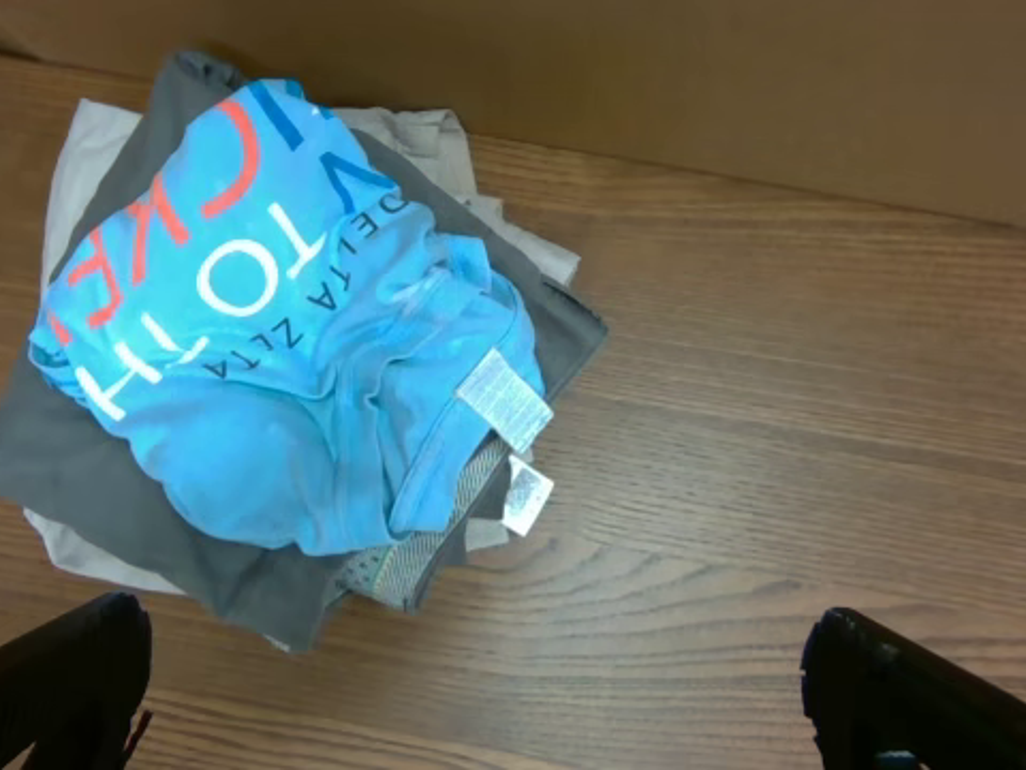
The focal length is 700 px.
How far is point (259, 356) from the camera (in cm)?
33.3
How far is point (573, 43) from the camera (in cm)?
35.9
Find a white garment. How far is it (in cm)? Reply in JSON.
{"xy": [424, 135], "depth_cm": 44.6}
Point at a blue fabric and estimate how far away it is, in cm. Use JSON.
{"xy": [272, 321], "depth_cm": 33.3}
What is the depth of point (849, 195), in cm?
46.0
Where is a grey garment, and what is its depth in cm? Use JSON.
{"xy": [63, 469], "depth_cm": 33.2}
